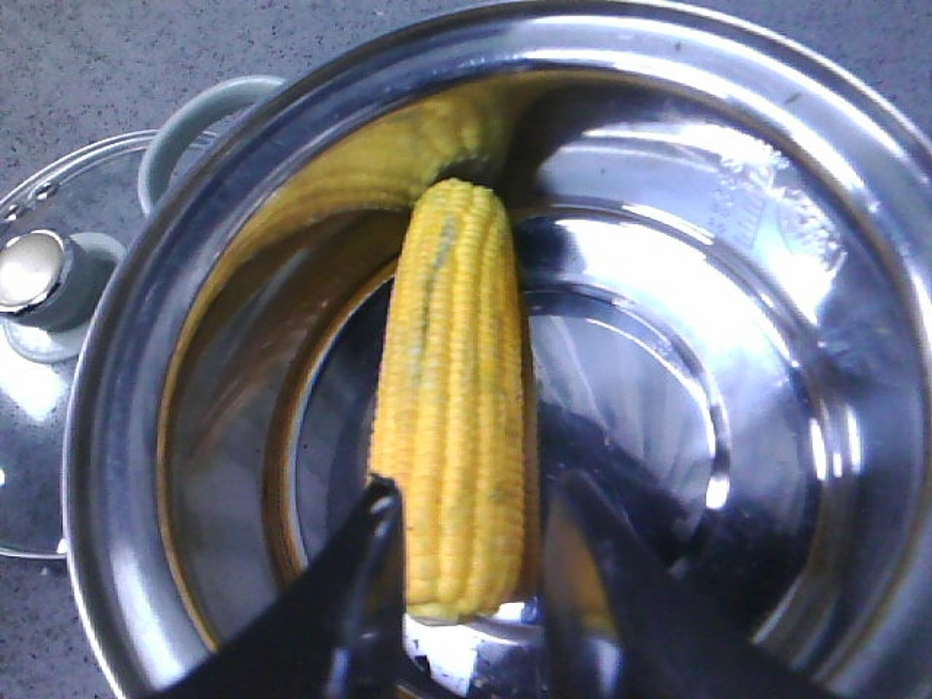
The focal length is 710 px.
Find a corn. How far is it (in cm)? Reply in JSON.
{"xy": [447, 433], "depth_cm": 19.7}
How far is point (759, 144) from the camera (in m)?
0.195
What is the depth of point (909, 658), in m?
0.138
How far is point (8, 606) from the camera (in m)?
0.312
